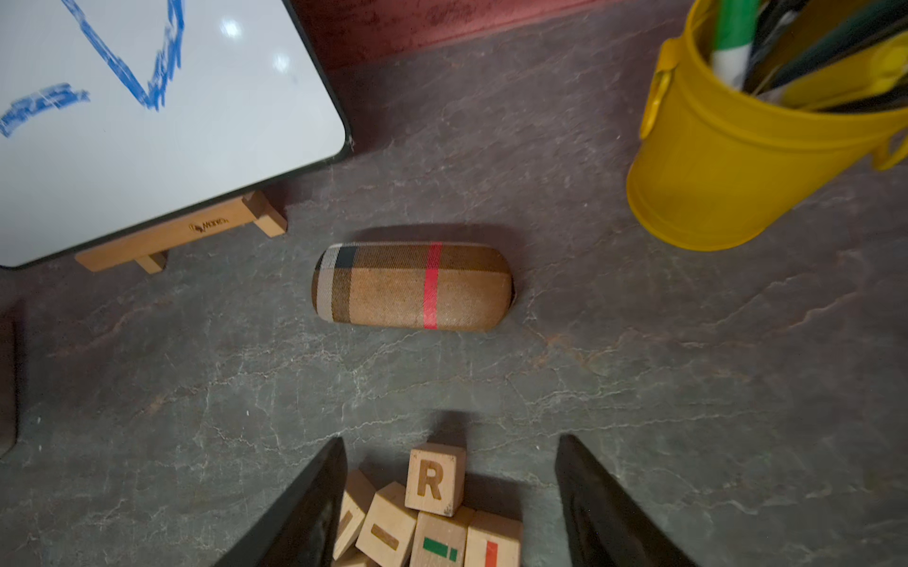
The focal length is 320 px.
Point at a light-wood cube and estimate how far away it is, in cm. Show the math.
Position in the image: (386, 536)
Edge pixels: (366, 516), (413, 533)
Span in the image = √((413 − 366)² + (533 − 516)²) = 50 px
Actual span ≈ 3.1 cm
Distance from the camera = focal length × actual span ÷ span in the image = 320 × 3.1 ÷ 50 = 19.8 cm
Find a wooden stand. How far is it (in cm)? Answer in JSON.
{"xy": [146, 244], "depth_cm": 29.4}
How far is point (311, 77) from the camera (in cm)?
22.7
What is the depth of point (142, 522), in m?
0.268
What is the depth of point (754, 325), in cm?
19.8
